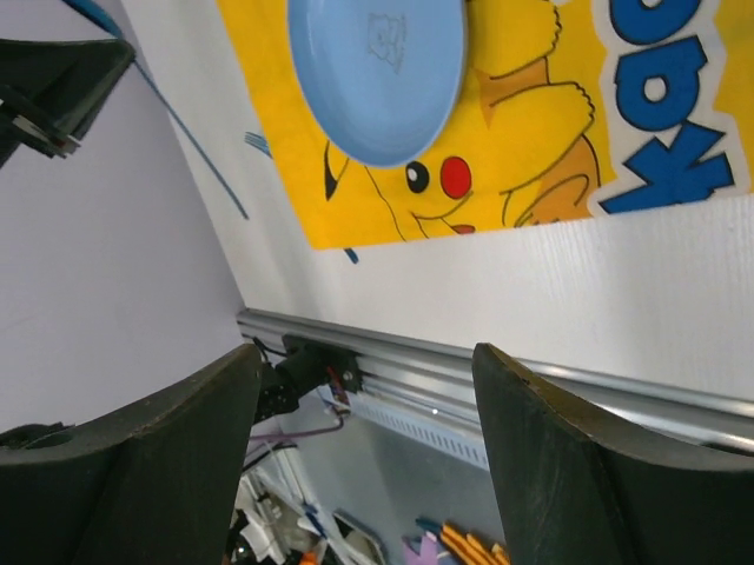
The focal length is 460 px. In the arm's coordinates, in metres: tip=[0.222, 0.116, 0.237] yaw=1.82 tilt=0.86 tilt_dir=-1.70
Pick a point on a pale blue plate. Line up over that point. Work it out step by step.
Pale blue plate: pixel (378, 64)
Spot straight below the gripper: (640, 183)
Offset right in the image ~ -0.226 m
Offset up in the image ~ 0.042 m
Image right, in the arm's axes = (cos(yaw), sin(yaw)) = (cos(1.82), sin(1.82)) = (-0.247, 0.969)
Image up, in the arm's axes = (-sin(yaw), cos(yaw)) = (-0.969, -0.247)
Move = offset right * image right + offset up * image up = -0.226 * (-0.247, 0.969) + 0.042 * (-0.969, -0.247) = (0.015, -0.229) m
Target = tip + move = (0.222, 0.116) + (0.015, -0.229) = (0.237, -0.113) m
Length of the move = sqrt(0.015**2 + (-0.229)**2) = 0.229 m
Lined up to begin with (within 0.02 m)? 0.229 >= 0.02, so no
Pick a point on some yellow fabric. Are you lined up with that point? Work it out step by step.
Yellow fabric: pixel (533, 126)
Spot straight below the gripper: (640, 183)
Offset right in the image ~ -0.077 m
Offset up in the image ~ 0.019 m
Image right, in the arm's axes = (cos(yaw), sin(yaw)) = (cos(1.82), sin(1.82)) = (-0.247, 0.969)
Image up, in the arm's axes = (-sin(yaw), cos(yaw)) = (-0.969, -0.247)
Move = offset right * image right + offset up * image up = -0.077 * (-0.247, 0.969) + 0.019 * (-0.969, -0.247) = (0.001, -0.079) m
Target = tip + move = (0.222, 0.116) + (0.001, -0.079) = (0.223, 0.037) m
Length of the move = sqrt(0.001**2 + (-0.079)**2) = 0.079 m
Lined up (within 0.02 m)? 0.079 >= 0.02, so no
